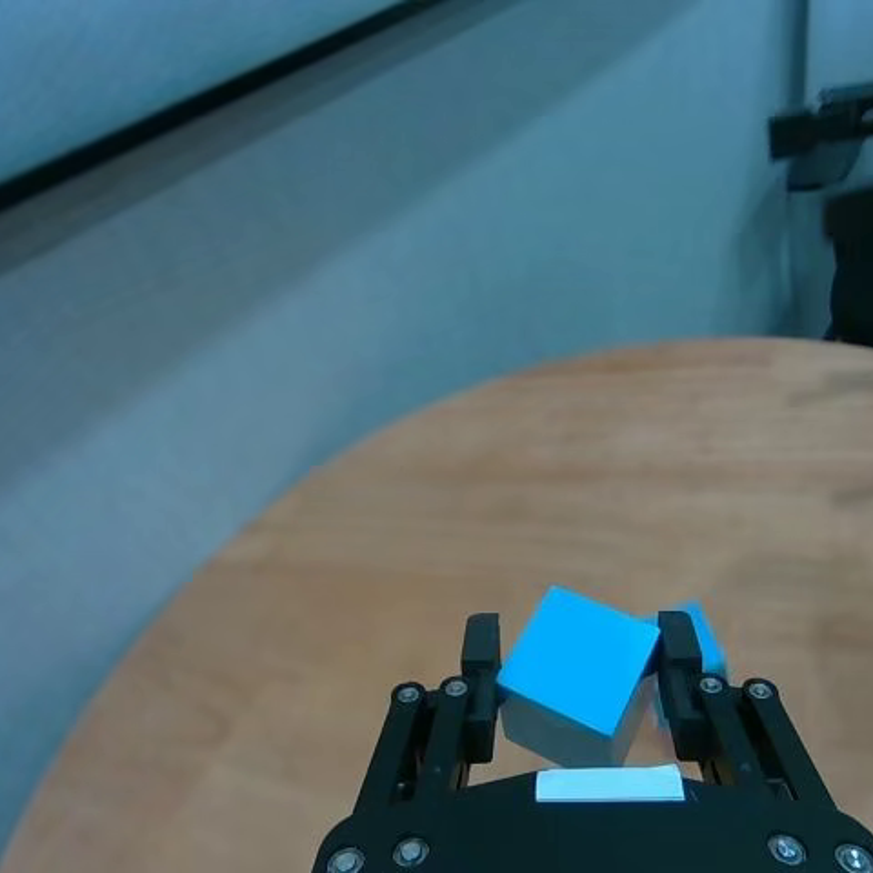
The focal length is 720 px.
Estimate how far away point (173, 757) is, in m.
0.364
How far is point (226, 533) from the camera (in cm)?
49.4
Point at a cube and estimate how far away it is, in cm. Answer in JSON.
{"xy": [571, 686], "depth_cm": 15.2}
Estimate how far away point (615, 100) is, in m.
0.795
